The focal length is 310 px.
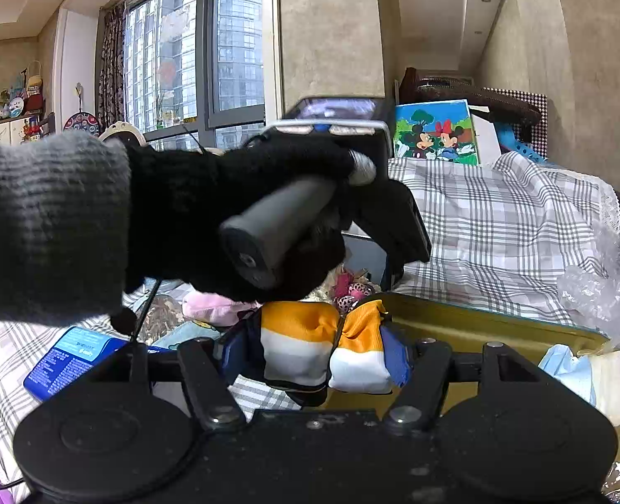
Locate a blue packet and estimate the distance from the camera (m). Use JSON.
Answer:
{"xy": [72, 358], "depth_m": 0.197}

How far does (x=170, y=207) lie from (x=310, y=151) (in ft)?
0.277

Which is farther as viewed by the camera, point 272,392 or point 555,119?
point 555,119

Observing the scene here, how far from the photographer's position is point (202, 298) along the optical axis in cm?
31.3

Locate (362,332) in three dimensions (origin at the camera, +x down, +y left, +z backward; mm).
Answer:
(33, -21, -122)

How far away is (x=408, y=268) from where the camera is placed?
44.9 centimetres

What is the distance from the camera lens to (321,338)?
120mm

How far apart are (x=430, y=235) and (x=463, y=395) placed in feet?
1.303

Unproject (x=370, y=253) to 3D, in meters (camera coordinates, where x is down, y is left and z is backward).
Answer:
(0.002, -0.075, -0.382)

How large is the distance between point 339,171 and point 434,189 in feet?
1.560

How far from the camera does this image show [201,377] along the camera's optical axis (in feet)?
0.228

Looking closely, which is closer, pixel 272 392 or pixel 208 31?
pixel 272 392

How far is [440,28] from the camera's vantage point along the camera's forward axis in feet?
10.216

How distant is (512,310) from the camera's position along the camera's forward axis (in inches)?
12.33

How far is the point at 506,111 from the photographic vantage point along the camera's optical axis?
0.776 meters

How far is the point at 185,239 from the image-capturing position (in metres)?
0.137

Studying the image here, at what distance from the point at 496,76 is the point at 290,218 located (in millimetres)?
4217
